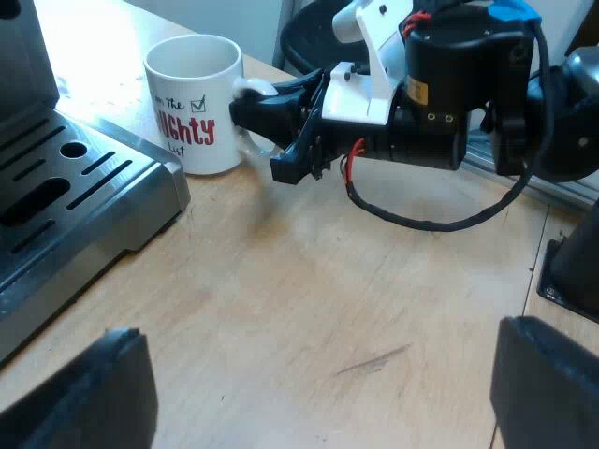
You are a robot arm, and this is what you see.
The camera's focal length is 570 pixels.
(1) I'd like the distance from the camera to the metal rail at 539,189. Give it in millimetres.
Solution: 591
(2) For pixel 27,332 and the wooden table at 328,299, whose distance to the camera is larger?
Solution: wooden table at 328,299
(3) How far back from the lens is pixel 106,217 (millimetres)?
Solution: 391
(4) What distance is the white mug at 192,103 from the camera at (millimetres)?
Solution: 449
(5) Going by depth from the camera, is pixel 494,222 the nearer one relative to pixel 136,242?
Solution: No
(6) Work out how far pixel 104,158 is from the camera's viewpoint. Give it in millimetres.
Solution: 429
(7) How far is it from the wooden table at 328,299 over to the white mug at 192,103 (millimetres)?
Solution: 189
